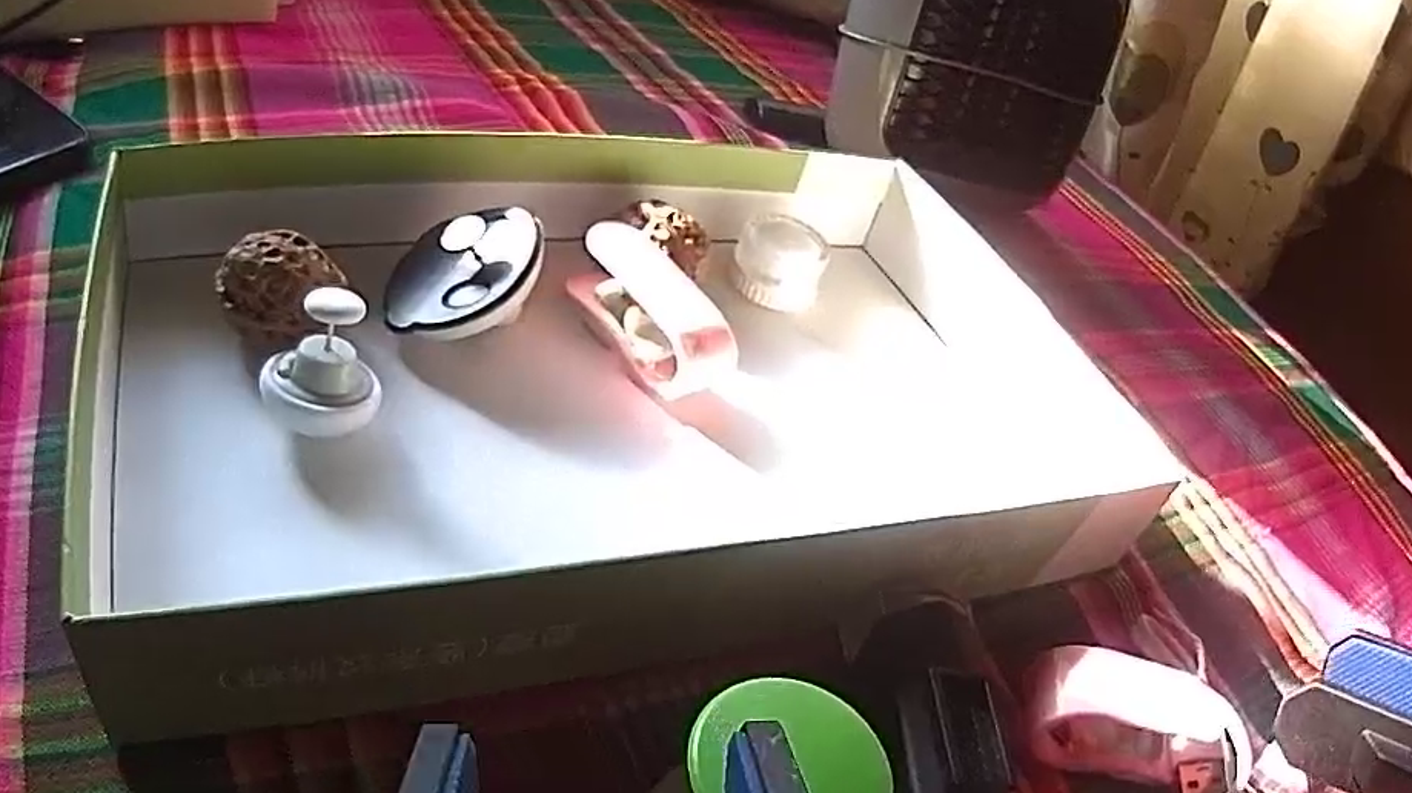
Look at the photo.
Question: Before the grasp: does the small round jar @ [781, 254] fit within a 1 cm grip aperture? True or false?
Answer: False.

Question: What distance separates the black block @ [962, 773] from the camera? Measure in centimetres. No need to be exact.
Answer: 15 cm.

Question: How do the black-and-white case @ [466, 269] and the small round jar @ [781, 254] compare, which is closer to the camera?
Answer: The black-and-white case.

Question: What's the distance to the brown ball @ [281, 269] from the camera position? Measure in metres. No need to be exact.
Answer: 0.19 m.

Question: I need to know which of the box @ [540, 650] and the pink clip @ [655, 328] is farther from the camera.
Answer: The pink clip.

